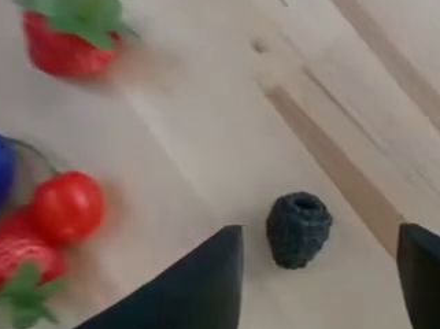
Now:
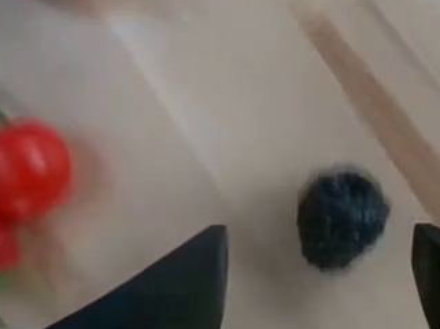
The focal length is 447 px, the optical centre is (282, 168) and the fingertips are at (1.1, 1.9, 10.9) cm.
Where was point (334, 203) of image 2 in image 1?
[290, 216]
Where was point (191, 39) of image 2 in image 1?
[186, 107]
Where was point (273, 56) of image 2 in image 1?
[244, 116]
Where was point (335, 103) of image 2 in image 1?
[289, 144]
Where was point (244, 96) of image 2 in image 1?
[225, 144]
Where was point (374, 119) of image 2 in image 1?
[318, 154]
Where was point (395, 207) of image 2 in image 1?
[338, 218]
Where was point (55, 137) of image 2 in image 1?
[92, 183]
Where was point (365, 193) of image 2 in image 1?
[312, 208]
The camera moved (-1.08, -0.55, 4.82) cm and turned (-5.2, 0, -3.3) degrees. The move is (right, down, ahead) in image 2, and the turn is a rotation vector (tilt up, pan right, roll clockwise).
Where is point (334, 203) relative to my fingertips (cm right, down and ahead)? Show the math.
Same point in image 1: (290, 216)
Lens distortion: small
With the camera's turn undone = (290, 216) rotated by (5.2, 0, 3.3) degrees = (288, 176)
Disparity in x = 288 - 334 = -46 px
Pixels from centre = 288 - 282 = 6 px
Depth = (focal length * move right - pixels from centre * move ahead) / disparity = (447 * (-1.08) - 6 * 4.82) / (-46) = (-482.76 - 28.92) / (-46) = -511.68 / (-46) = 11.1 cm
Right of the camera = (x - centre x) * depth / focal length = (334 - 282) * 11.1 / 447 = 1.3 cm
Down from the camera = (y - centre y) * depth / focal length = (203 - 168) * 11.1 / 447 = 0.9 cm
Offset = (right, down, depth) - fingertips = (1.3, 0.9, 11.1) - (1.1, 1.9, 10.9) = (0.2, -1.0, 0.2) cm
Would closing now pinch that exact spot? maybe
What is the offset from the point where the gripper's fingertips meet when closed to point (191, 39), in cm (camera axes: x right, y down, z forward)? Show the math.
Same point in image 1: (186, 107)
Lens distortion: small, but the point shifts too little to triangulate reliably
Depth: about 12.8 cm
Right of the camera = (x - centre x) * depth / focal length = (191 - 282) * 12.8 / 447 = -2.6 cm
Down from the camera = (y - centre y) * depth / focal length = (39 - 168) * 12.8 / 447 = -3.7 cm
Offset = (right, down, depth) - fingertips = (-2.6, -3.7, 12.8) - (1.1, 1.9, 10.9) = (-3.7, -5.6, 1.9) cm
Would closing now pinch that exact spot? no
